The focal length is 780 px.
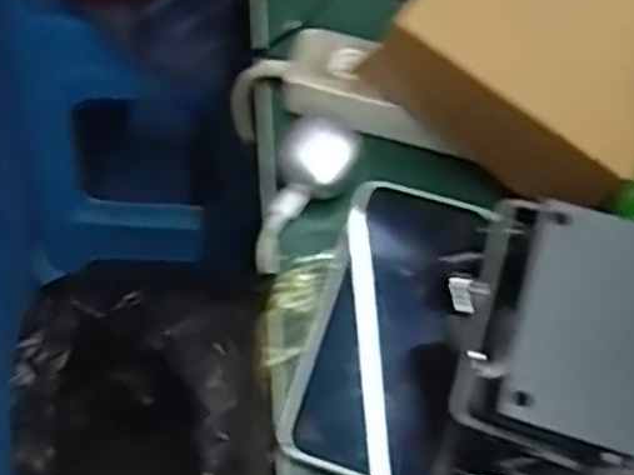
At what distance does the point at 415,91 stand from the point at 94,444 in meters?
0.416

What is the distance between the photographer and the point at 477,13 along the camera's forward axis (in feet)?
1.366

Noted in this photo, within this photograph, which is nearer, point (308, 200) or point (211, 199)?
point (308, 200)

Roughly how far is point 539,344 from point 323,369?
0.137 metres

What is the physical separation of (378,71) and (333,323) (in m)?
0.136

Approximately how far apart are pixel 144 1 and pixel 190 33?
5.8cm

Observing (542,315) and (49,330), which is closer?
(542,315)

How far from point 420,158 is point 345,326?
0.113m

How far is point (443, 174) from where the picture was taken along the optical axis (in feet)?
1.470

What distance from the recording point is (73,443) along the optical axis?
2.081ft

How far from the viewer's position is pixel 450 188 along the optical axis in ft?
1.458

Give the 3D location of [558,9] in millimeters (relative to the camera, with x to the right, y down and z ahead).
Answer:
(131, -124, 436)

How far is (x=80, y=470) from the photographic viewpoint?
62.7 centimetres

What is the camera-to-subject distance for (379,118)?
1.478ft

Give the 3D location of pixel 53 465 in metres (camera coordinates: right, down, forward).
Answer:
(-0.212, 0.183, 0.610)

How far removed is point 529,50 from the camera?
42.8cm

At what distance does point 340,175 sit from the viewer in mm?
437

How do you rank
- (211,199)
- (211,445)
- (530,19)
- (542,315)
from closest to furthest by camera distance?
1. (542,315)
2. (530,19)
3. (211,445)
4. (211,199)

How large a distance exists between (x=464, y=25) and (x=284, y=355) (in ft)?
0.641

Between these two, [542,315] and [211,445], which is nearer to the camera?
[542,315]

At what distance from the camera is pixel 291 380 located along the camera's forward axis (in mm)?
389

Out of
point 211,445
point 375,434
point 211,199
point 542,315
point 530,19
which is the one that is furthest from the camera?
point 211,199

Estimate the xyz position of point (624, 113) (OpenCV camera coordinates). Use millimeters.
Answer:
(165, -67, 435)
